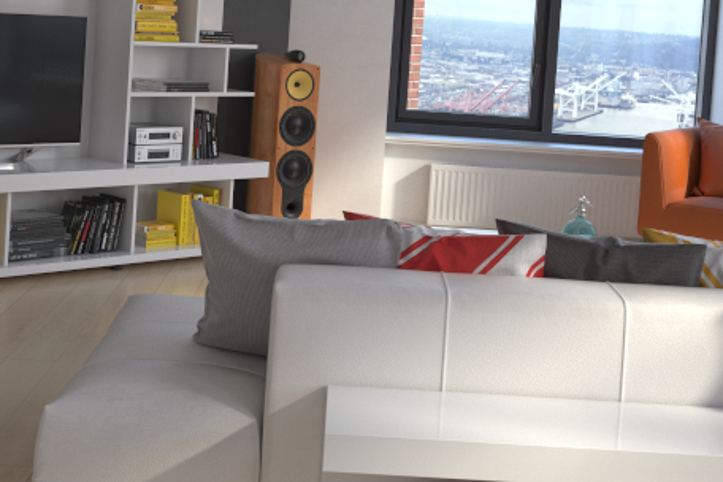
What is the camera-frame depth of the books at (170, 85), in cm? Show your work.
Edges: (131, 84), (209, 86)
Physical size parallel to the image plane: about 40.1 cm
Size in the image = sqrt((209 - 131)^2 + (86 - 84)^2) = 78 px
Focal length: about 1410 px
Distance = focal length * physical size / size in the image = 1410 * 40.1 / 78 = 724.9 cm
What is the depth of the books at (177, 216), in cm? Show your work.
Edges: (174, 188), (179, 244)
Physical size parallel to the image plane: about 28.7 cm
Size in the image = sqrt((179 - 174)^2 + (244 - 188)^2) = 56 px
Distance = focal length * physical size / size in the image = 1410 * 28.7 / 56 = 722.6 cm
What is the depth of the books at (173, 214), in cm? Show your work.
Edges: (178, 189), (177, 244)
Physical size parallel to the image plane: about 28.1 cm
Size in the image = sqrt((178 - 177)^2 + (244 - 189)^2) = 55 px
Distance = focal length * physical size / size in the image = 1410 * 28.1 / 55 = 720.4 cm
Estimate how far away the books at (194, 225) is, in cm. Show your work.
Edges: (194, 194), (194, 245)
Physical size parallel to the image plane: about 26.1 cm
Size in the image = 245 - 194 = 51 px
Distance = focal length * physical size / size in the image = 1410 * 26.1 / 51 = 721.6 cm
